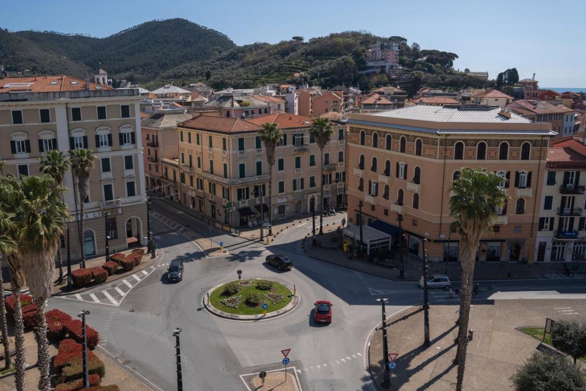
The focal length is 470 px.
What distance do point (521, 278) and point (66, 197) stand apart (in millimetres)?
47693

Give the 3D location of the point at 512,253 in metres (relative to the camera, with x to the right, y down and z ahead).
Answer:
(23.99, 6.31, 52.17)

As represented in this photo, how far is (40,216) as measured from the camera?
21.3 m

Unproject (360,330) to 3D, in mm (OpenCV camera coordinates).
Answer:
(5286, 10516, 36975)

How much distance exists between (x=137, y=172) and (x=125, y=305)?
18423mm

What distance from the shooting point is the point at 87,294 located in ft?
141

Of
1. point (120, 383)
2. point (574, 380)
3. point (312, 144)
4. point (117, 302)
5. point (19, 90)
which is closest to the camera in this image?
point (574, 380)

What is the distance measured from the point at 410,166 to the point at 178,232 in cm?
3092

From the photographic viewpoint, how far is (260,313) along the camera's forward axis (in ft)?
128

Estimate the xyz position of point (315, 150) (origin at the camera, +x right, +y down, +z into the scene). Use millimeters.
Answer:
(3384, -6664, 69845)

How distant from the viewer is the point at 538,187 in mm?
49410

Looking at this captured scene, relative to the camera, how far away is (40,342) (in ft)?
72.7

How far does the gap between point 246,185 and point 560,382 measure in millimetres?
44653

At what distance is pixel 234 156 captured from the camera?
61575 millimetres

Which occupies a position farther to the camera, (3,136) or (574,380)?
(3,136)

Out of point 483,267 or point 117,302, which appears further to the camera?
point 483,267

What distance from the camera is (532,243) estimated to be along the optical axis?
51015mm

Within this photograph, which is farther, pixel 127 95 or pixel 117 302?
pixel 127 95

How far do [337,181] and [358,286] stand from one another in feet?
99.4

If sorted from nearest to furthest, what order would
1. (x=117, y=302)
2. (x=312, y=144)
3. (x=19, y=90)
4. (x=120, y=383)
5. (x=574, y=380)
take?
1. (x=574, y=380)
2. (x=120, y=383)
3. (x=117, y=302)
4. (x=19, y=90)
5. (x=312, y=144)

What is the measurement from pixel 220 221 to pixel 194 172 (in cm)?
919

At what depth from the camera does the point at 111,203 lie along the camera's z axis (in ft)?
170

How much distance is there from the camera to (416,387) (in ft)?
98.1
